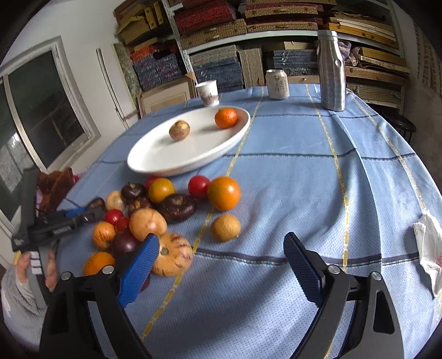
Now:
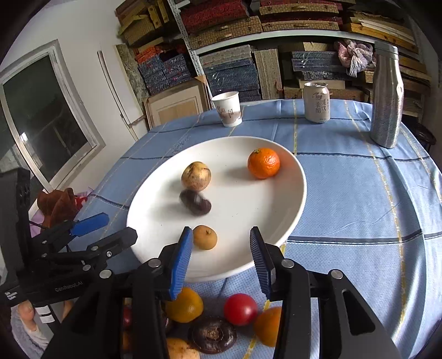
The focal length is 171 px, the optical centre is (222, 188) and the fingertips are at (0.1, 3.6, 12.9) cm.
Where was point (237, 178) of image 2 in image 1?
[208, 130]
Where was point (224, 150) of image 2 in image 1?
[201, 116]
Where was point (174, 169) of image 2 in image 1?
[163, 131]
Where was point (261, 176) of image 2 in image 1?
[223, 125]
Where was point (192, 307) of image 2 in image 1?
[165, 188]
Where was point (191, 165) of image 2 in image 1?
[176, 122]
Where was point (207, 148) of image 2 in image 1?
[189, 116]
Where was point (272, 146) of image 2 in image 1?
[233, 107]
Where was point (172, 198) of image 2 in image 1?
[161, 147]
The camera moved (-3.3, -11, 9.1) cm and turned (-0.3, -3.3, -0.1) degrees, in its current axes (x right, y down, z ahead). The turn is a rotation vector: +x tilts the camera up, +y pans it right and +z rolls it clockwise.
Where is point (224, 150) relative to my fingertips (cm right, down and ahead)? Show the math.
Same point in image 1: (201, 116)
Lens distortion: too large to triangulate
Depth ≈ 30.7 cm
Right of the camera ≈ 0.4 cm
Down from the camera ≈ -7.0 cm
Offset = (right, down, depth) − fingertips = (0.4, -7.0, 30.7) − (0.1, 3.6, 12.9) = (0.3, -10.6, 17.8) cm
Would closing now pinch that exact spot? no
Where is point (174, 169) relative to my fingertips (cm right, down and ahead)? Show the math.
Same point in image 1: (163, 131)
Lens distortion: too large to triangulate
Depth ≈ 30.9 cm
Right of the camera ≈ -8.9 cm
Down from the camera ≈ -3.4 cm
Offset = (right, down, depth) − fingertips = (-8.9, -3.4, 30.9) − (0.1, 3.6, 12.9) = (-9.0, -7.0, 18.0) cm
Would closing now pinch that exact spot? no
